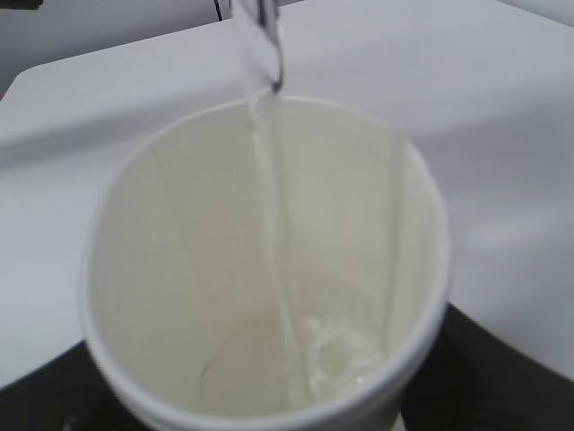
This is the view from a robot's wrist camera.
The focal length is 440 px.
nearest to cam (the spot at (244, 92)|the spot at (36, 236)) ... The spot at (36, 236)
camera depth of the spot at (75, 152) ... 42 cm
direct distance the spot at (192, 66)–the spot at (75, 152) ... 19 cm
